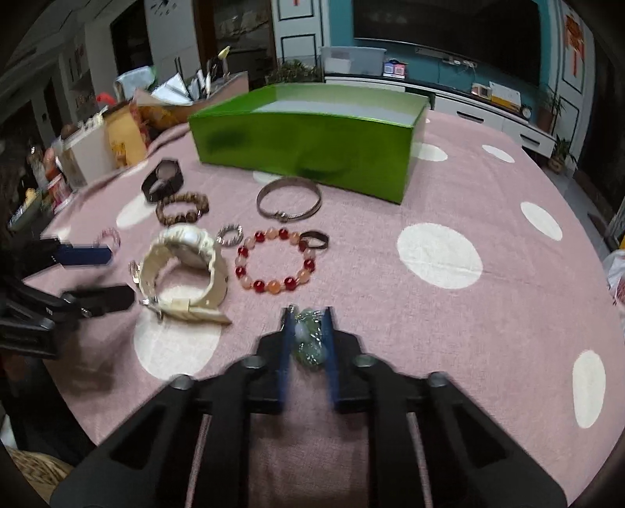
true distance the point at x=445, y=284 to the pink white-dotted tablecloth at x=469, y=203 (cm): 12.2
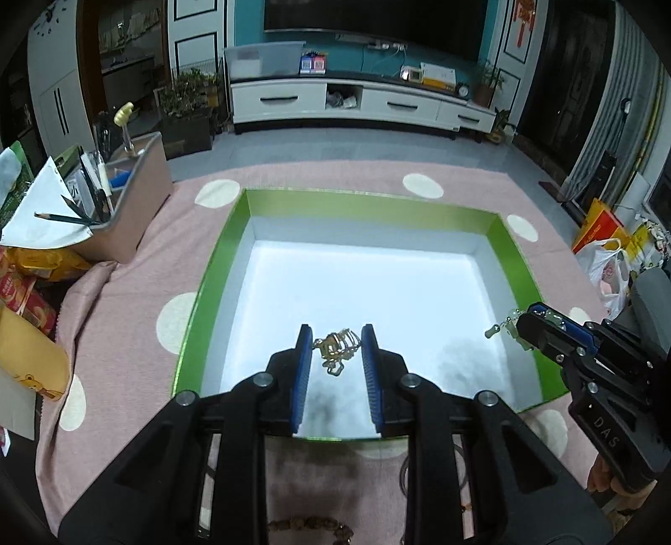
true distance the point at x=518, y=160 to the point at x=409, y=150 (cm): 130.5
